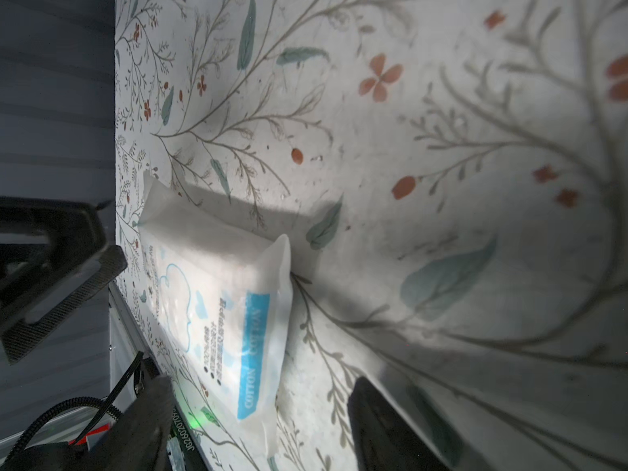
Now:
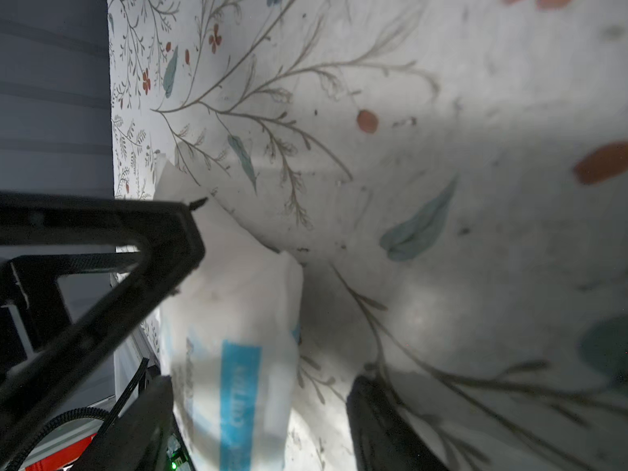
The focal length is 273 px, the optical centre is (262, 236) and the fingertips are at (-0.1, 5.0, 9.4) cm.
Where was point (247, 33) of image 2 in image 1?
[224, 86]
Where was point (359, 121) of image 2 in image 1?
[292, 155]
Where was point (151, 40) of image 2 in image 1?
[152, 77]
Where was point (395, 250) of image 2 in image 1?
[314, 242]
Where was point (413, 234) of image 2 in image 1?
[323, 230]
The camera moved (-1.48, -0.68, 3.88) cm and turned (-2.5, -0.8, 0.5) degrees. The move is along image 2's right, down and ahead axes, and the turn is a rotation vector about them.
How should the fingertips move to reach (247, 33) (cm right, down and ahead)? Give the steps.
Same point in image 1: (224, 86)
Lens distortion: small
Corrected for the turn = (224, 86) rotated by (2.5, 0.8, -0.5) degrees = (226, 71)
Disparity in y = 71 - 33 = 38 px
Pixels from centre = 71 - 236 = -165 px
Depth = (focal length * move down - pixels from centre * move ahead) / disparity = (273 * (-0.68) - (-165) * 3.88) / 38 = (-185.64 - (-640.2)) / 38 = 454.56 / 38 = 12.0 cm
Right of the camera: about -0.7 cm
Down from the camera: about -8.4 cm
From the fingertips = (right, down, depth) - fingertips = (-0.7, -8.4, 12.0) - (-0.1, 5.0, 9.4) = (-0.6, -13.4, 2.6) cm
Between the fingers? no
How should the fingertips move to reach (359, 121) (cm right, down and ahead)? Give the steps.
Same point in image 1: (292, 155)
Lens distortion: small
Corrected for the turn = (292, 155) rotated by (2.5, 0.8, -0.5) degrees = (296, 141)
Disparity in x = 296 - 359 = -63 px
Pixels from centre = 296 - 262 = 34 px
Depth = (focal length * move right - pixels from centre * move ahead) / disparity = (273 * (-1.48) - 34 * 3.88) / (-63) = (-404.04 - 131.92) / (-63) = -535.96 / (-63) = 8.5 cm
Right of the camera: about 3.0 cm
Down from the camera: about -3.4 cm
From the fingertips = (right, down, depth) - fingertips = (3.0, -3.4, 8.5) - (-0.1, 5.0, 9.4) = (3.1, -8.4, -0.9) cm
Between the fingers? no
